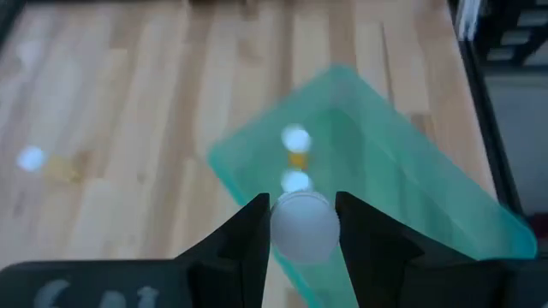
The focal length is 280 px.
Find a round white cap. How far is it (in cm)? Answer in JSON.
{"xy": [305, 225], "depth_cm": 9.9}
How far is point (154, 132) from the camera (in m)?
0.38
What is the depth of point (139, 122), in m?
0.38
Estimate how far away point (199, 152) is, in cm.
36.0
